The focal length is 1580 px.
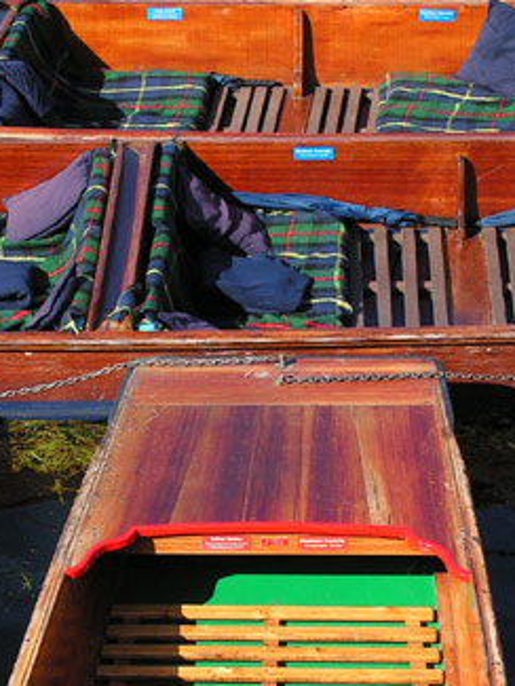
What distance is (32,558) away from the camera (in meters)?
8.34

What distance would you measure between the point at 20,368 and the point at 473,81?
153 inches

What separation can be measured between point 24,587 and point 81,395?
41.4 inches

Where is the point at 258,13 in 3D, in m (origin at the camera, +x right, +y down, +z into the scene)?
(0.01, -2.16, 10.51)

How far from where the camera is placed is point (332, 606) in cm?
692

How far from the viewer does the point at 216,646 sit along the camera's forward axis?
267 inches

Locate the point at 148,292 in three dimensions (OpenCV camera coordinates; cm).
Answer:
(-57, -27, 832)

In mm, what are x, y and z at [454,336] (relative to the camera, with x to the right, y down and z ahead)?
(1000, -31, 8044)

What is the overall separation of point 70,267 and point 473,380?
225cm

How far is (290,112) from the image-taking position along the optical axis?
1058cm

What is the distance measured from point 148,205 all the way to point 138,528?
270 cm

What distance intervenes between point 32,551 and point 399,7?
4.41 m

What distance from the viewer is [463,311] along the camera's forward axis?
881 cm

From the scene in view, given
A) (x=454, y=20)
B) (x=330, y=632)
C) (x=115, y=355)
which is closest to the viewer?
(x=330, y=632)

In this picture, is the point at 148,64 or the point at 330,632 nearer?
the point at 330,632

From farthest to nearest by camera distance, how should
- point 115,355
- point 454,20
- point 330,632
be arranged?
point 454,20 → point 115,355 → point 330,632

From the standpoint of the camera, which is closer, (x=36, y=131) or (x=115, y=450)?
(x=115, y=450)

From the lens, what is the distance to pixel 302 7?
34.2ft

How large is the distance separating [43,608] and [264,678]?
3.29 feet

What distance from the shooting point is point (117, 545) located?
6571 millimetres

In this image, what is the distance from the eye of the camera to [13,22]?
33.8 ft

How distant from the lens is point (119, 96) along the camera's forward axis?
10576mm

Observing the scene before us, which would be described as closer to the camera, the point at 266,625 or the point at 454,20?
the point at 266,625
